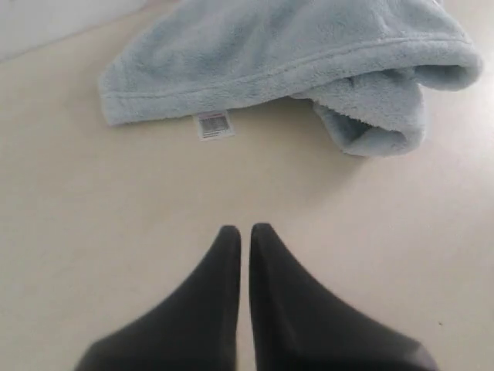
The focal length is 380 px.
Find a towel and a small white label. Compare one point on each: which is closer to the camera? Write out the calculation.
Towel: pixel (357, 57), depth ≈ 25.7 cm
Small white label: pixel (213, 124), depth ≈ 30.6 cm
Depths: 25.7 < 30.6
Answer: towel
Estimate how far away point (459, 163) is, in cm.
34.1
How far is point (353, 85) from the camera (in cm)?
26.9
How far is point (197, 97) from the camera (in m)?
0.294
